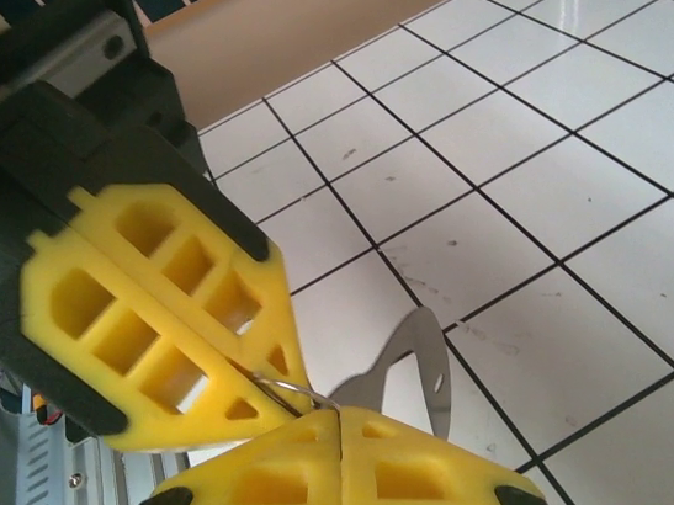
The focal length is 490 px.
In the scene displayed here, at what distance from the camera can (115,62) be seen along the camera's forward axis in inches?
4.82

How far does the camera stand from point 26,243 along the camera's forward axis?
0.09 m

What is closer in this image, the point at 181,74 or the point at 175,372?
the point at 175,372

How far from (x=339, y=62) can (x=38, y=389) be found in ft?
1.94

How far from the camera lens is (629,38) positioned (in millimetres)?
480

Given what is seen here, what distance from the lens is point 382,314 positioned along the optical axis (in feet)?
1.20

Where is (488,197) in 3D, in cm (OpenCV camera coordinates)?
(12.6, -4.6, 40.8)

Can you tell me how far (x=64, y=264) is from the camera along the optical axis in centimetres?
9.0

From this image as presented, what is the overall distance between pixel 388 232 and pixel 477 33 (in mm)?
302

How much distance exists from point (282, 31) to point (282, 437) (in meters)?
0.65

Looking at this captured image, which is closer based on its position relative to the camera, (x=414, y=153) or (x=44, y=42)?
(x=44, y=42)

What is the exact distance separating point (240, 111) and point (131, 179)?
54.2 cm

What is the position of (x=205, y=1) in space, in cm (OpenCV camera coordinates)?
(-15.9, -30.3, 58.4)

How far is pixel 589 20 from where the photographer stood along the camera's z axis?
51.7 cm

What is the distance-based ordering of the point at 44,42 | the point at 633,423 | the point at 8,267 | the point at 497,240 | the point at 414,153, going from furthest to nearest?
the point at 414,153 > the point at 497,240 > the point at 633,423 > the point at 44,42 > the point at 8,267

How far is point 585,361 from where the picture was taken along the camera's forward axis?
30.3 cm

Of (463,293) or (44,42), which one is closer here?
(44,42)

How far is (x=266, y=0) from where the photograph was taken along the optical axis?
611 millimetres

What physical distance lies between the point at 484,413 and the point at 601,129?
0.889ft

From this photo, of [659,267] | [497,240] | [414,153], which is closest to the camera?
[659,267]

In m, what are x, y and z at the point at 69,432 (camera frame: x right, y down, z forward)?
(-0.207, 0.140, 0.369)

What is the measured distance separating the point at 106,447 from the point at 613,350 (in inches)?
14.22

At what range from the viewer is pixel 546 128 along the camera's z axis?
1.434ft
